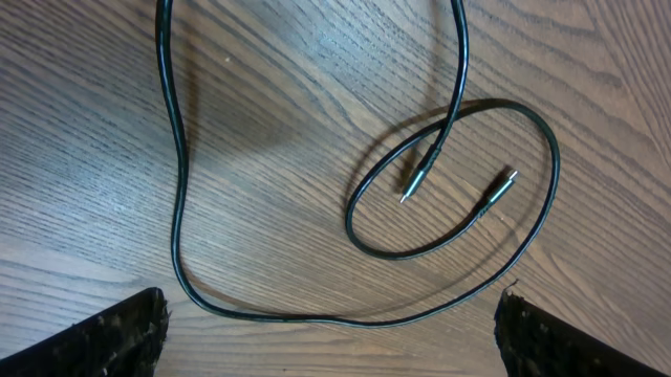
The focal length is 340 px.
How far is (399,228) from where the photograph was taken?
24.5cm

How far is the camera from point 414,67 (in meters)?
0.186

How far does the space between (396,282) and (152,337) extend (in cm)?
21.4

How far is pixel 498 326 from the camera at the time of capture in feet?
0.312

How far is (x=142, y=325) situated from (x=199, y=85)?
0.115m

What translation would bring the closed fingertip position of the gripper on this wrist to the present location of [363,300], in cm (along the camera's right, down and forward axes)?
(2.2, 5.6, 17.9)

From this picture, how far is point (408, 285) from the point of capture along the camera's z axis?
0.281 m

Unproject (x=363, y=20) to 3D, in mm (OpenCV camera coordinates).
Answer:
(13, -83, 166)

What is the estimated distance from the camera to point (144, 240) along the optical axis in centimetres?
19.4

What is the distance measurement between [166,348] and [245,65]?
0.207 meters

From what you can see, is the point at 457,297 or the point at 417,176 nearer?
the point at 417,176

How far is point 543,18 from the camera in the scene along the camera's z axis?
0.193 meters

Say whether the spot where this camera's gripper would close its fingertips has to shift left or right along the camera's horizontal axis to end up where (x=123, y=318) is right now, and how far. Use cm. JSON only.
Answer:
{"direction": "left", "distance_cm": 4.7}

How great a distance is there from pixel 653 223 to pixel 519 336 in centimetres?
37.7

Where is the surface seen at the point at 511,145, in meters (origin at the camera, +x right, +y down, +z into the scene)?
(0.121, -0.031, 0.235)

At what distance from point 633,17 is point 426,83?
5.63 inches

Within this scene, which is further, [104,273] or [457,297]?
[457,297]

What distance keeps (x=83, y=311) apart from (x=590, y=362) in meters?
0.253

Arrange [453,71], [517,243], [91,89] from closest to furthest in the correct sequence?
[91,89] < [453,71] < [517,243]

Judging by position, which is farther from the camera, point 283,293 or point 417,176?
point 283,293

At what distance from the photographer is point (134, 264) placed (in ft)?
0.657

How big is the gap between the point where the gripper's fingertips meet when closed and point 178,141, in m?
0.118

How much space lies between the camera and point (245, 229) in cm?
20.9

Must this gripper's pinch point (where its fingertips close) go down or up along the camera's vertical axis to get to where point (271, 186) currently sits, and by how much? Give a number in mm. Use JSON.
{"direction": "up", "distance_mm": 35}

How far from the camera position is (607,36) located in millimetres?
212

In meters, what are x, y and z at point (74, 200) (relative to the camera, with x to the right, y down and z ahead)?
(-0.133, 0.006, 0.172)

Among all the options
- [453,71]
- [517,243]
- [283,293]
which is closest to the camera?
[453,71]
